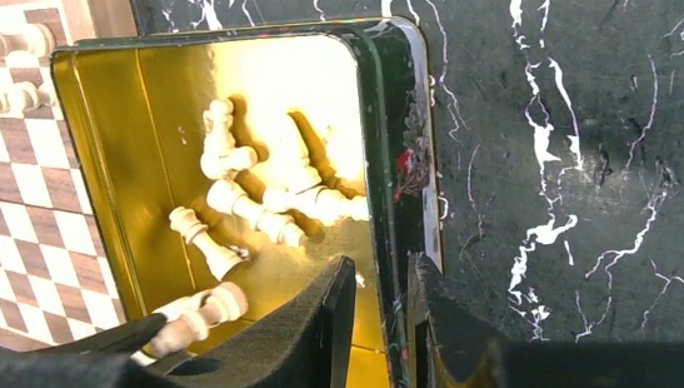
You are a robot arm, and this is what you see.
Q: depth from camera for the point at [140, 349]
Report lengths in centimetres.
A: around 22.1 cm
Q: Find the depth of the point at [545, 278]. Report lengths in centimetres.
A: around 22.8 cm
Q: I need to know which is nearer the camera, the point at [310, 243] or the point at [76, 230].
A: the point at [310, 243]
